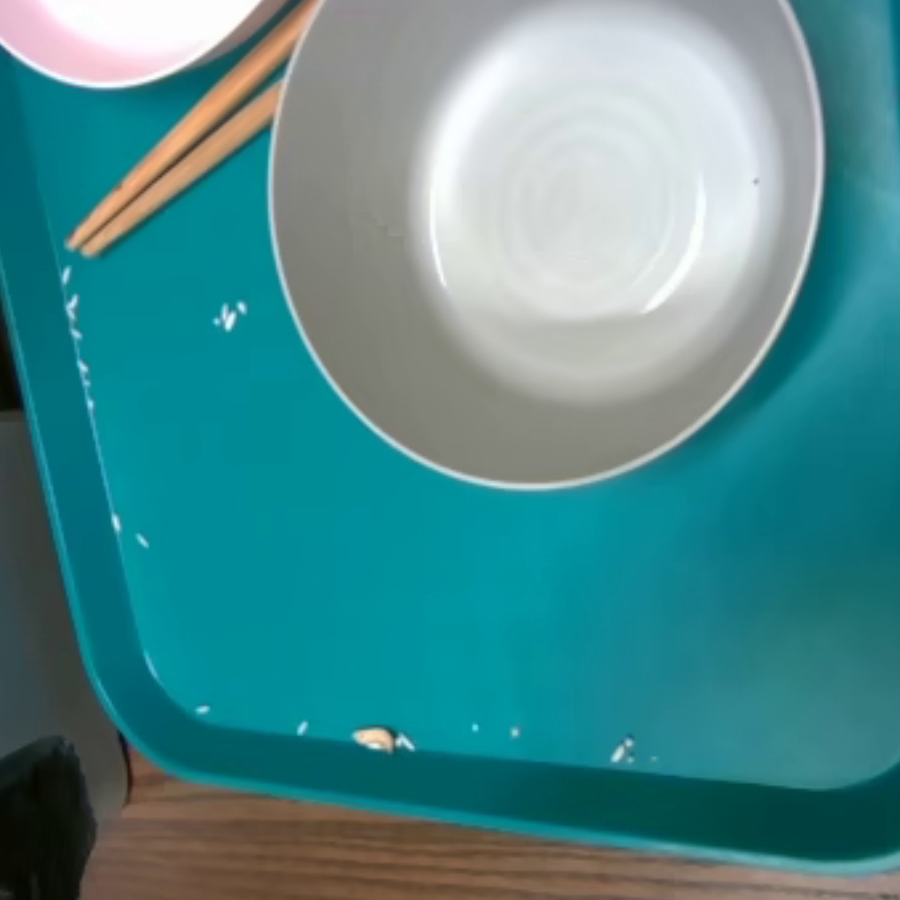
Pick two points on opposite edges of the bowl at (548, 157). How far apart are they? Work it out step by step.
Actual span ~ 12.4 cm
Edges: (274, 242), (811, 242)
Span in the image = 811 - 274 = 537 px
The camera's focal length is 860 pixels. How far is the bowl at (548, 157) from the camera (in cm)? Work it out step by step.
Distance from the camera = focal length * actual span / span in the image = 860 * 12.4 / 537 = 19.9 cm
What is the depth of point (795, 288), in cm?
18.0
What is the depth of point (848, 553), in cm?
20.2
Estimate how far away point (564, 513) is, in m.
0.233
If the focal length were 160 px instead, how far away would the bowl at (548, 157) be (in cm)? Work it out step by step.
Distance from the camera = focal length * actual span / span in the image = 160 * 12.4 / 537 = 3.7 cm
